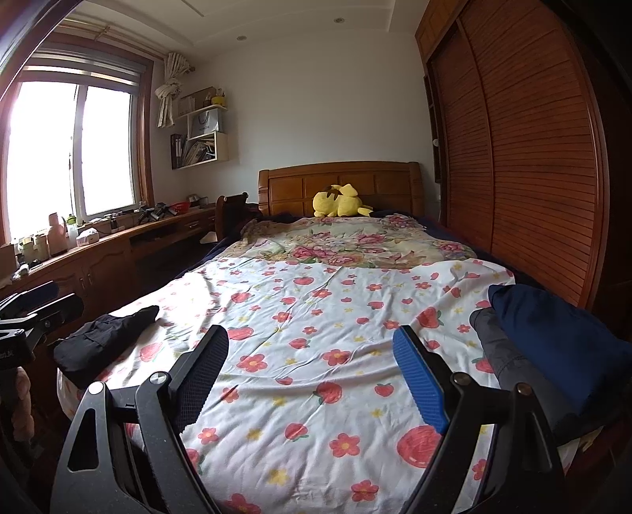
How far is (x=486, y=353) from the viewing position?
0.34m

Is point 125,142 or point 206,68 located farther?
point 206,68

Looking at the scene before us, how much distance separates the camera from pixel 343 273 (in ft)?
2.96

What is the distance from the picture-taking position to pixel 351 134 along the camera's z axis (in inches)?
71.53

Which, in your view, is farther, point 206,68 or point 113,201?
point 206,68

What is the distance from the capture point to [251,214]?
1.83m

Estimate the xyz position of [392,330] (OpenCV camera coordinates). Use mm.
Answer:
(185, 150, 522)

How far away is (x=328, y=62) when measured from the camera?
1.58 metres

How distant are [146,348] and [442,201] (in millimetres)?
1858

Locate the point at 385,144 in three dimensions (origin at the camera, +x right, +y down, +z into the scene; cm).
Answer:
(62.7, -102.1, 181.3)

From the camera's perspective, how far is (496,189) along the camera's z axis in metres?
0.84

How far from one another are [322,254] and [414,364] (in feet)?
3.54

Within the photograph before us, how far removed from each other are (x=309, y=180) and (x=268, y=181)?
357mm

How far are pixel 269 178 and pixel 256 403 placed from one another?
191.9cm

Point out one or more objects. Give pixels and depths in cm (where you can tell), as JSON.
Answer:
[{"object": "wardrobe", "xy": [525, 158]}, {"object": "folded navy garment", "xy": [553, 336]}, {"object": "wooden desk", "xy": [119, 253], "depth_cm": 99.7}]

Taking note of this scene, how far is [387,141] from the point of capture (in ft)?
5.91

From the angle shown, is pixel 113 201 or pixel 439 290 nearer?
pixel 439 290

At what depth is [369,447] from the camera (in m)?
0.24
